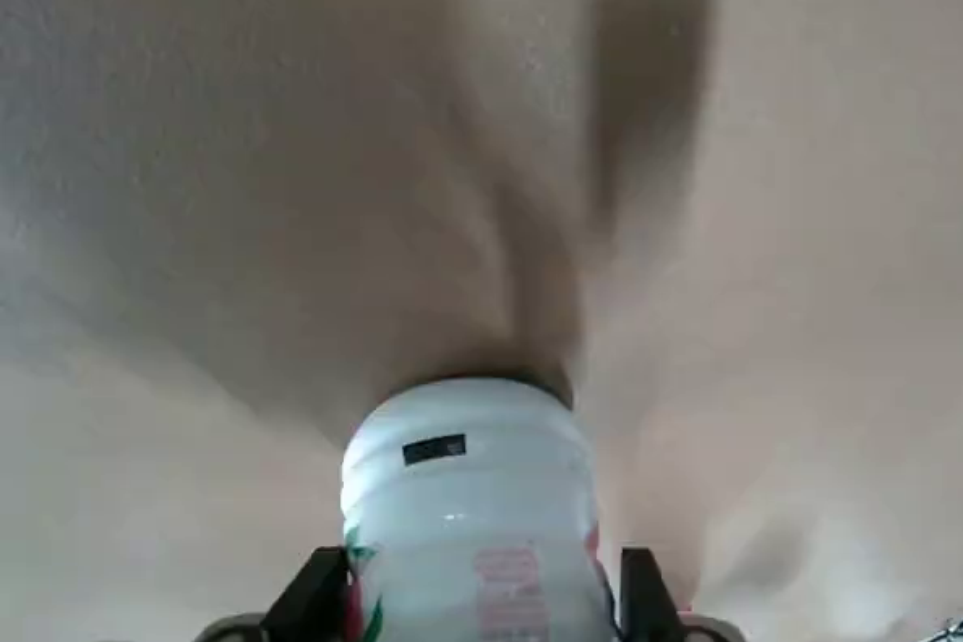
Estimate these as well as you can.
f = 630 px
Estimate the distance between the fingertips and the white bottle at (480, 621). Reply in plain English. The fingertips are 1.5 in from the white bottle.
